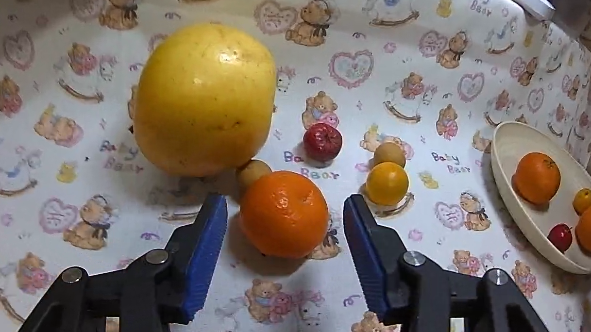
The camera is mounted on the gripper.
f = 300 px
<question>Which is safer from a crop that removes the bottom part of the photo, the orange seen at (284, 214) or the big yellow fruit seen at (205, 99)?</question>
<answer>The big yellow fruit.</answer>
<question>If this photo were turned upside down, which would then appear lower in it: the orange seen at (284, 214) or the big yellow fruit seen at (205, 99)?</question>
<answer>The big yellow fruit.</answer>
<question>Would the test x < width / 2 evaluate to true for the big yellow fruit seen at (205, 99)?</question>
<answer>Yes.</answer>
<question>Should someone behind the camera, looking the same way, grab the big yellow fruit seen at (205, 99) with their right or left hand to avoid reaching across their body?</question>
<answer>Left.</answer>
